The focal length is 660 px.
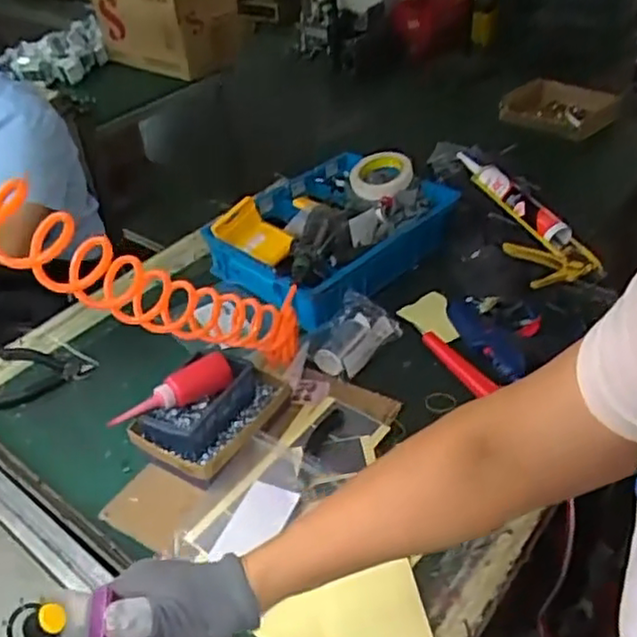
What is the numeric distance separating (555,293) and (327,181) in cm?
48.1

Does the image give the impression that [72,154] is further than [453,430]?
Yes

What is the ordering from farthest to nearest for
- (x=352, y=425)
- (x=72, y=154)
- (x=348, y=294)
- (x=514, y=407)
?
(x=72, y=154), (x=348, y=294), (x=352, y=425), (x=514, y=407)

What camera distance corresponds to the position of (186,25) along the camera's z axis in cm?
224.6

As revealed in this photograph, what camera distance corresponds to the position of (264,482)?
777 millimetres

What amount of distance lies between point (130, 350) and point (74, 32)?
1.76 metres

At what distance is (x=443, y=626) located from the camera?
65.1cm

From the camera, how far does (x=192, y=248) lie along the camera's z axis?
1224 mm

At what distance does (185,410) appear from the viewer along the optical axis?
2.727 ft

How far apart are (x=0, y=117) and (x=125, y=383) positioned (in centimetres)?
50.1

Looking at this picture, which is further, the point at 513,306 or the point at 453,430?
the point at 513,306

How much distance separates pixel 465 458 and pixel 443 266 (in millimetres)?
697

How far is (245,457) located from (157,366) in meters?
0.21

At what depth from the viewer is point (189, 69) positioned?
2.37 metres

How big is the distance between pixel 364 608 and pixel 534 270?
24.78 inches

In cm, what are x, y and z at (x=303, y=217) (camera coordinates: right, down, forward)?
(-2.6, -18.0, 117.5)

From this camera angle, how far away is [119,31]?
7.082 feet

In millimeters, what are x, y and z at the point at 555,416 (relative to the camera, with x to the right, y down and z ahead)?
(149, 62, 416)

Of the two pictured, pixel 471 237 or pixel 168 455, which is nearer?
pixel 168 455

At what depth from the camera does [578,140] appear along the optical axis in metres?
1.50

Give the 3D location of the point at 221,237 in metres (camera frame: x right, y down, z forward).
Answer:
(-0.161, -0.136, 1.096)

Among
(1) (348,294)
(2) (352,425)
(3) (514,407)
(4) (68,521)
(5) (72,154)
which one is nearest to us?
(3) (514,407)

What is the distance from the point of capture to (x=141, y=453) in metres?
0.83
